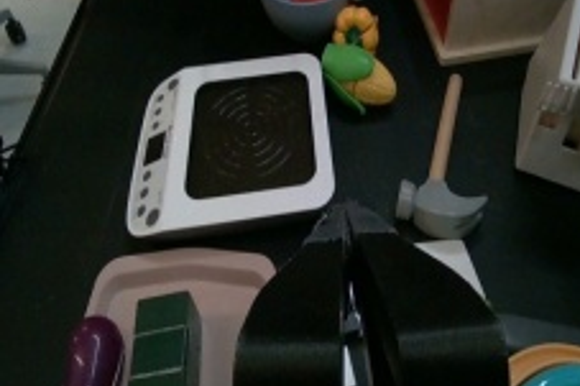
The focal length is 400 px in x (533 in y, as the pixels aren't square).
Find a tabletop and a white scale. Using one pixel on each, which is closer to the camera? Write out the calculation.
Tabletop: pixel (154, 31), depth ≈ 50.3 cm
White scale: pixel (238, 139), depth ≈ 36.9 cm
Depths: 36.9 < 50.3
Closer to the camera: white scale
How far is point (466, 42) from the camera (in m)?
0.44
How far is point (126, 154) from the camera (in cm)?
40.2
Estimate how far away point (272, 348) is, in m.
0.06
